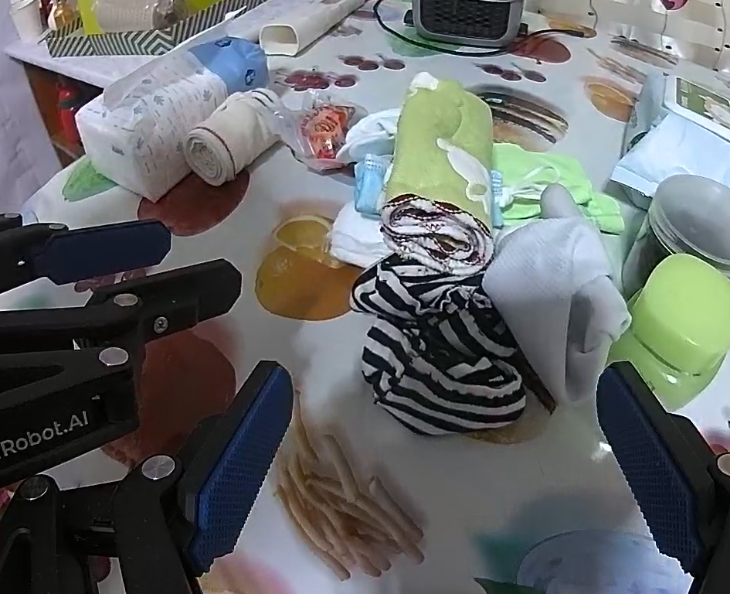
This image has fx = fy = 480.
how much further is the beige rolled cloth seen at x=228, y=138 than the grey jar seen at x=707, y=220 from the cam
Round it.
about 10cm
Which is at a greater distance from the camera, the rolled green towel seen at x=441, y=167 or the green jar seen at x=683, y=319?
the rolled green towel
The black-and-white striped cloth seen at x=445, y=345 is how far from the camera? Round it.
about 20cm
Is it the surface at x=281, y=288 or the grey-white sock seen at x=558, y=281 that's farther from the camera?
the surface at x=281, y=288
